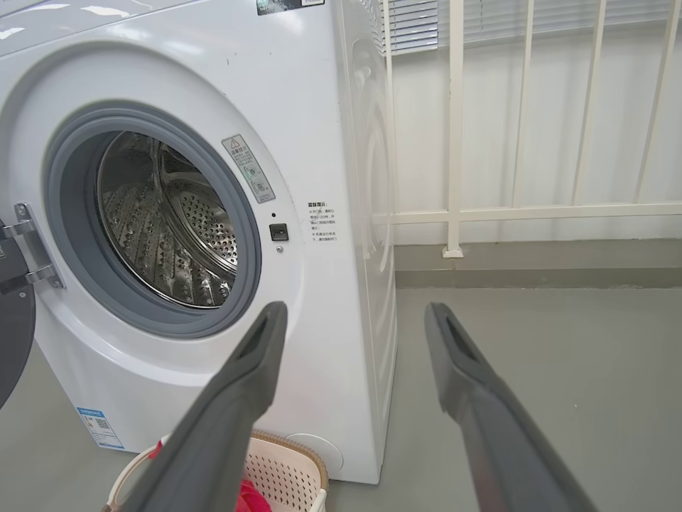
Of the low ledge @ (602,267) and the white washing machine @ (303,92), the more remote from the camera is the low ledge.
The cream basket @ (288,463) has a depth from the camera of 49.2 cm.
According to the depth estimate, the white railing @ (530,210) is 119.6 cm from the camera.
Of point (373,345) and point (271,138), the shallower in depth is point (271,138).
